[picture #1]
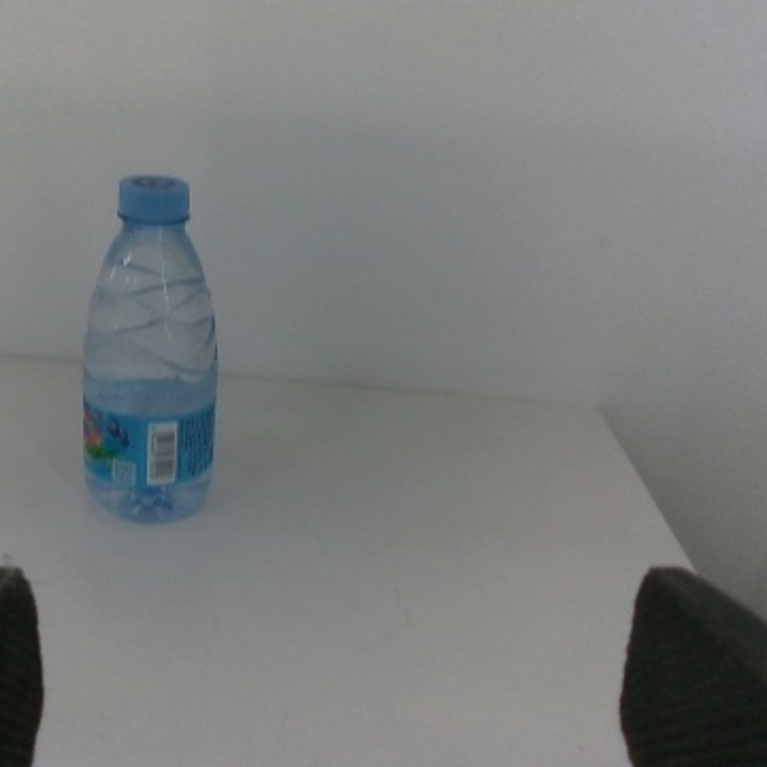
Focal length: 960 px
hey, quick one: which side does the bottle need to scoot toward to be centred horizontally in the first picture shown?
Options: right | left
right
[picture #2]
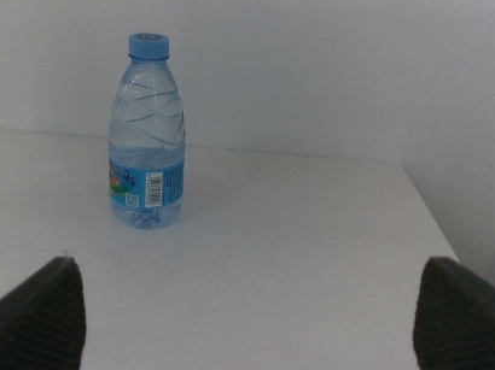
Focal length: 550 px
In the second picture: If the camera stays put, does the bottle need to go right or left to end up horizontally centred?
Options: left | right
right
